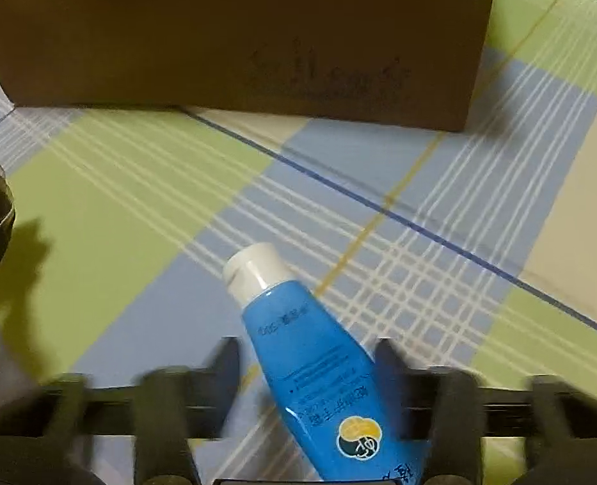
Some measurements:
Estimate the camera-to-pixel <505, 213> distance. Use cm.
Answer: Roughly 23.3 centimetres.
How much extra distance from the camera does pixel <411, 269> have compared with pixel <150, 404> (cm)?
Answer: Roughly 13.7 centimetres.
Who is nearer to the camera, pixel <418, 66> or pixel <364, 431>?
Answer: Pixel <364, 431>.
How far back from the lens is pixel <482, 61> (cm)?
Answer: Roughly 30.2 centimetres.
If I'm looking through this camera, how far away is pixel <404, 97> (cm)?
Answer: Roughly 25.2 centimetres.
